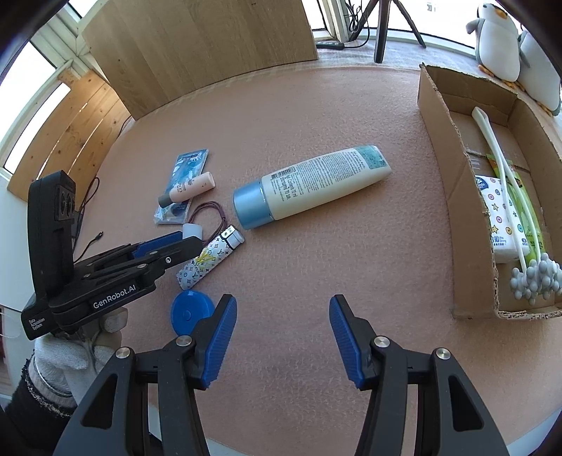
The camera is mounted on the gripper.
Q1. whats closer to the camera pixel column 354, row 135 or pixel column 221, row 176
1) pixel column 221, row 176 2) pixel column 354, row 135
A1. 2

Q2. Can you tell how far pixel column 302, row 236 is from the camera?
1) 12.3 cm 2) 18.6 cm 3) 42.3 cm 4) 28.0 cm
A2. 2

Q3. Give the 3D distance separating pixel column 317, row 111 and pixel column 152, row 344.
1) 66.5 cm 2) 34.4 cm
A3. 2

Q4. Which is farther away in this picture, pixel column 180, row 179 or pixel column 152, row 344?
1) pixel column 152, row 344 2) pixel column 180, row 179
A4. 2

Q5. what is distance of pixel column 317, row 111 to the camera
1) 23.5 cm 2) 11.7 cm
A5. 1

